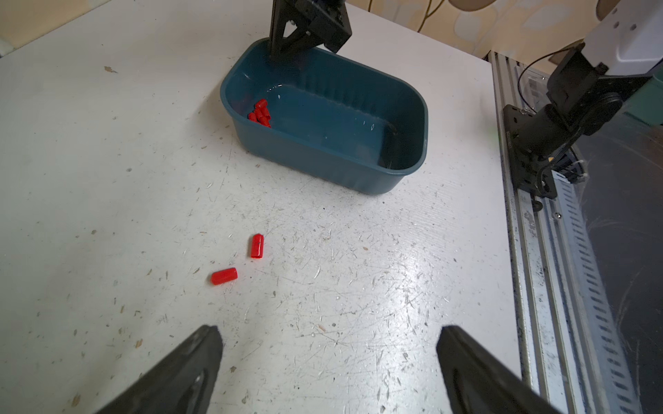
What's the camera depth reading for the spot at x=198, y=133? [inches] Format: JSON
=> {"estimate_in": 11.7}
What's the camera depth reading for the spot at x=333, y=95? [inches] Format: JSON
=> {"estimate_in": 14.3}
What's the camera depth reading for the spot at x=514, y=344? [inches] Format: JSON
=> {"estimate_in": 10.0}
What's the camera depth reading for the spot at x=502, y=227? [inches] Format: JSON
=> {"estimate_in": 12.9}
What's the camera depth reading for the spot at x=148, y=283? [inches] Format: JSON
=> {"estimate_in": 8.4}
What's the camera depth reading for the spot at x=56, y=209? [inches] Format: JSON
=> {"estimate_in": 8.9}
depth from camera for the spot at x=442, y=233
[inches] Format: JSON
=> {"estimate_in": 11.9}
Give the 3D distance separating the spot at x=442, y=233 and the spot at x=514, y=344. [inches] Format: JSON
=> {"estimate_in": 5.2}
